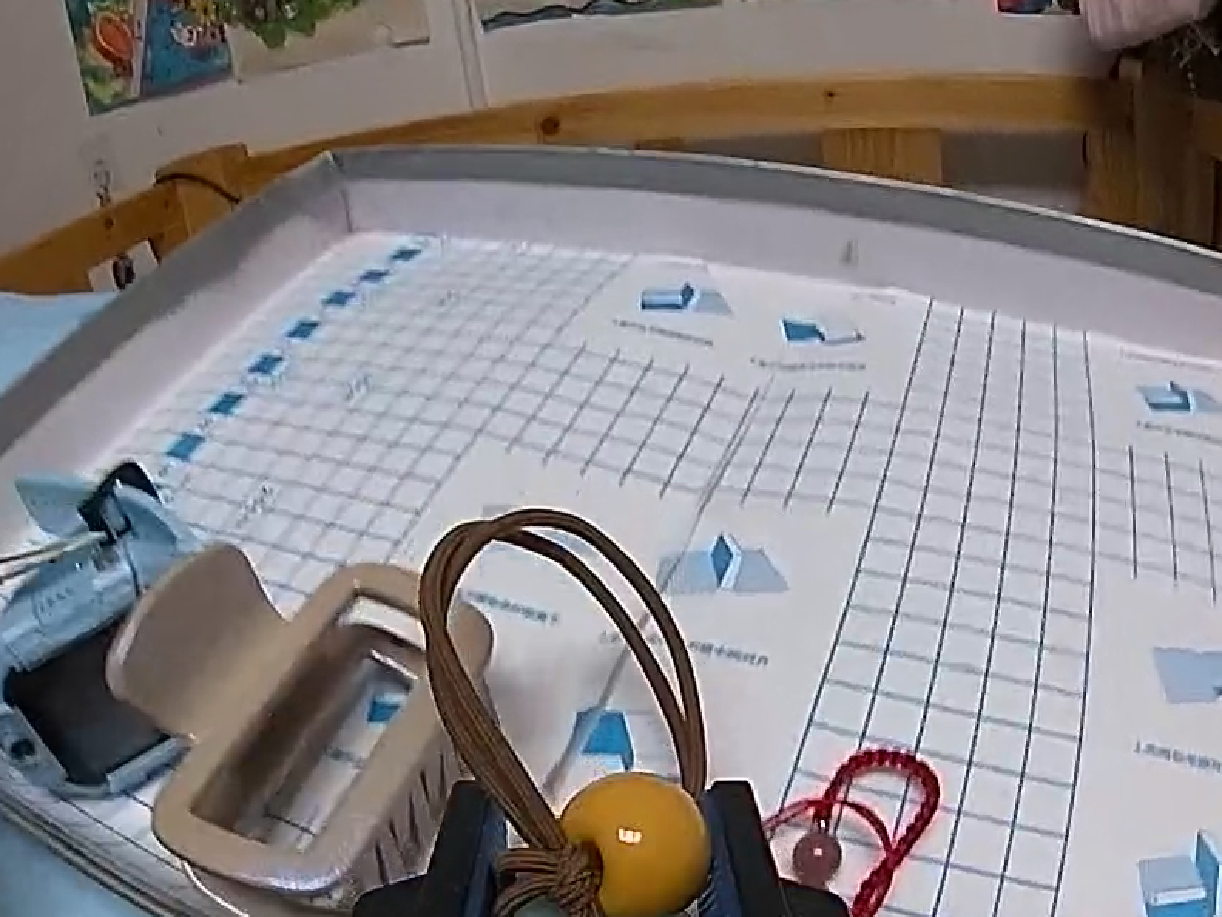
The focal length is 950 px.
Q1. Suppose this photo were printed on window glass so it reads correctly from indoors. Seen from outdoors, is the beige hair clip at (306, 747) to the left or right of the yellow bead at (633, 843)?
A1. right

Q2. A gripper starting at the camera moves straight at a fixed speed. Which of the yellow bead at (633, 843) or the beige hair clip at (306, 747) takes more time to reach?
A2. the beige hair clip

Q3. Measuring each object's horizontal distance from the right edge of the image, which is closer, the watch at (74, 639) or the yellow bead at (633, 843)?
A3. the yellow bead

Q4. Cutting a strip off one side of this photo to lose the beige hair clip at (306, 747) but keep the watch at (74, 639), which side should I cut, right or left?
A4. right

